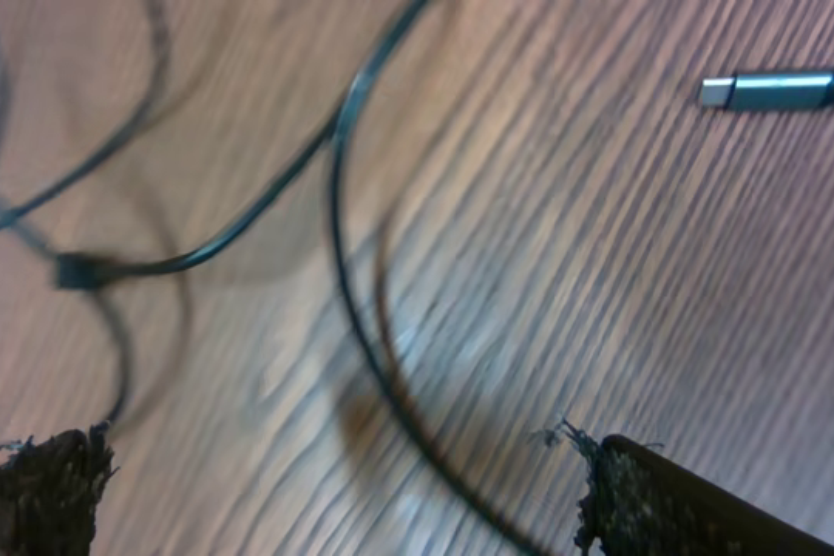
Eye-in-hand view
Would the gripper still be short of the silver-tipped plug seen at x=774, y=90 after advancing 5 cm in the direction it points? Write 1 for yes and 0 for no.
1
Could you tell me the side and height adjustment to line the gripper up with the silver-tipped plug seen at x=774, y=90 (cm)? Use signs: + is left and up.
(-11.6, 6.1)
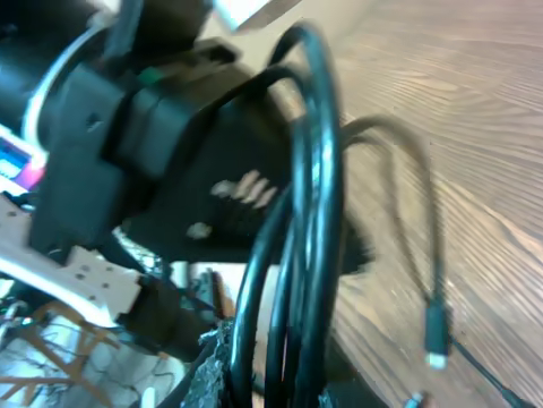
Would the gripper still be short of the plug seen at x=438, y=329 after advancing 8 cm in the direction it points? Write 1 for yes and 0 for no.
1
